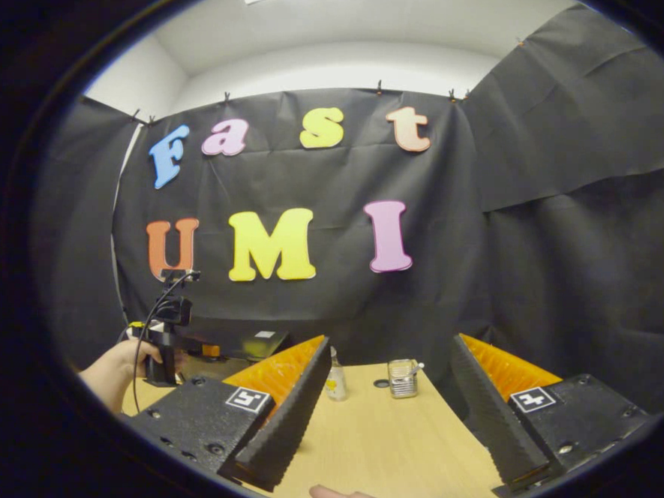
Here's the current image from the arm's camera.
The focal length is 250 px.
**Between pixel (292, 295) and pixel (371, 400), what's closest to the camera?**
Pixel (371, 400), I think.

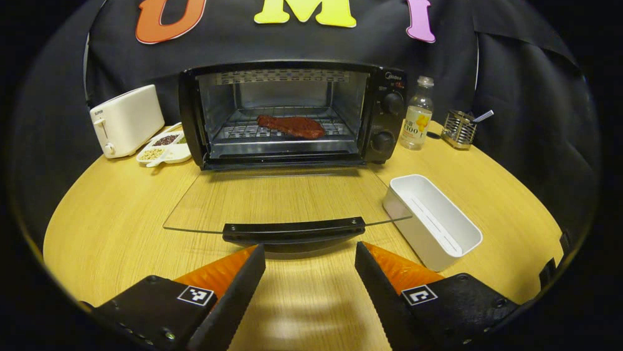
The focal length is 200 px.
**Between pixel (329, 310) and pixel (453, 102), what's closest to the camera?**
Pixel (329, 310), I think.

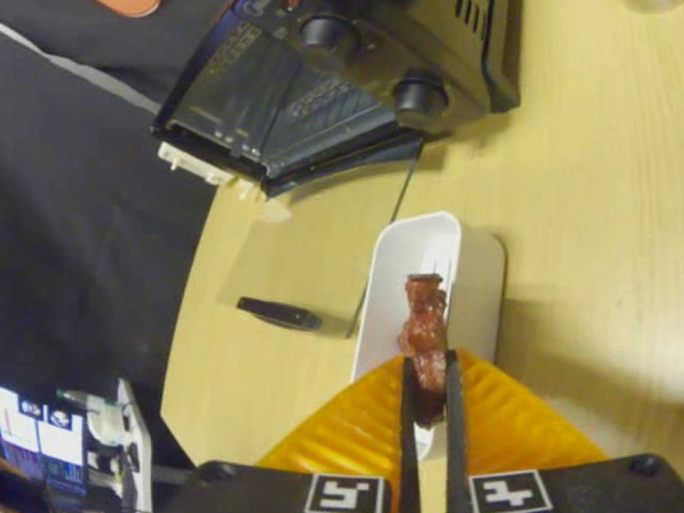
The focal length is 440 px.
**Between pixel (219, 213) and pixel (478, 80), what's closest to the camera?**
Pixel (478, 80), I think.

